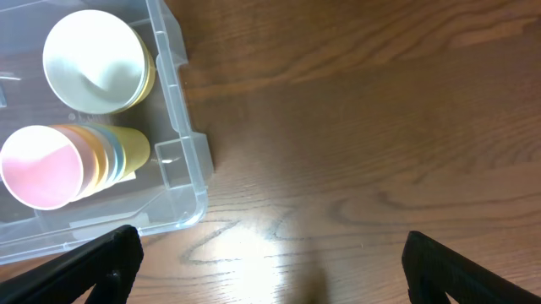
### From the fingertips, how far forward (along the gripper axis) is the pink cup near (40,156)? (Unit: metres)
0.145 metres.

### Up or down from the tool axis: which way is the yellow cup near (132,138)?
It's down.

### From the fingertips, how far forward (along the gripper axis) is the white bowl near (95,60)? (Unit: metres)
0.306 metres.

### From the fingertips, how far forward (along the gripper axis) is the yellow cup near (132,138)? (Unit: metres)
0.249 metres.

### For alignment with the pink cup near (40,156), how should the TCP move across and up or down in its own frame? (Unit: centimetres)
Shift 20.4 centimetres to the left and 3.4 centimetres down.

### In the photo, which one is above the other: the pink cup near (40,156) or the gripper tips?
In the photo, the pink cup near (40,156) is above the gripper tips.

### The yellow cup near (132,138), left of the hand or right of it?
Left!

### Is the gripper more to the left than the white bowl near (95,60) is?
No.

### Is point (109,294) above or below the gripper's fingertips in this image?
Point (109,294) appears below the gripper's fingertips in the image.

